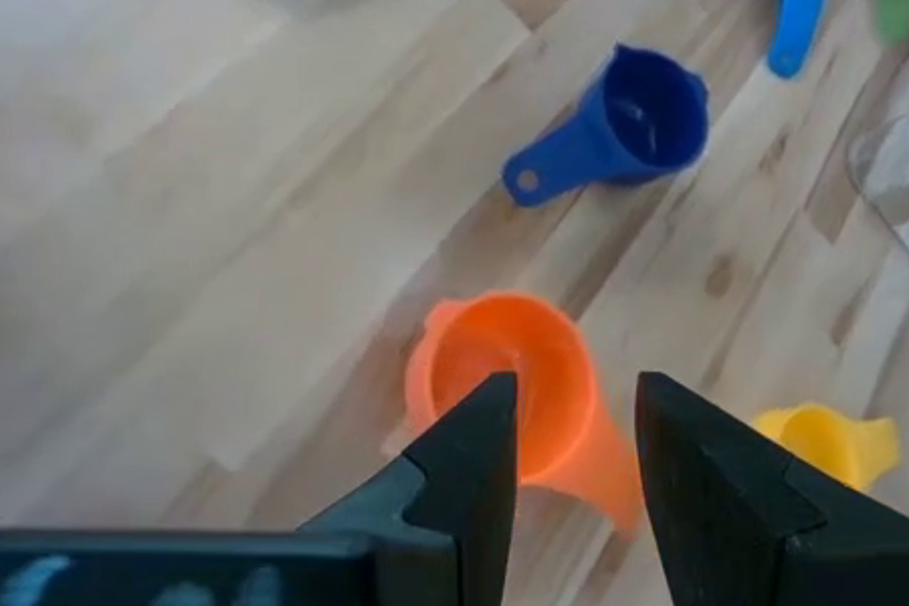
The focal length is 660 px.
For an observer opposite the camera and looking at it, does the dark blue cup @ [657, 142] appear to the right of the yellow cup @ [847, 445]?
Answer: yes
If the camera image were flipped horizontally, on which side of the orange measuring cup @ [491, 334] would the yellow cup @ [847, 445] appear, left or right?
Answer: left
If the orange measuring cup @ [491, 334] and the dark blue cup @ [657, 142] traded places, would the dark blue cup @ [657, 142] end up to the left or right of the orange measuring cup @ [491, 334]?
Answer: left
